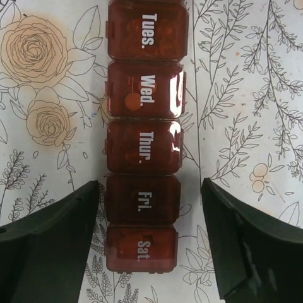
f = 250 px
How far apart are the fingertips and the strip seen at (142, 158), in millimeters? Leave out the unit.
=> 27
